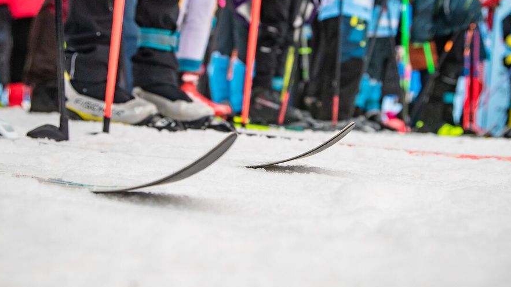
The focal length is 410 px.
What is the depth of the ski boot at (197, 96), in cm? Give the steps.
Edge pixels: (182, 73), (225, 118)
True size ≈ 31.9 cm
Apparent size = √((225 − 182)² + (118 − 73)²) = 62 px
Distance from the camera = focal length × true size ÷ apparent size = 410 × 31.9 ÷ 62 = 211.0 cm
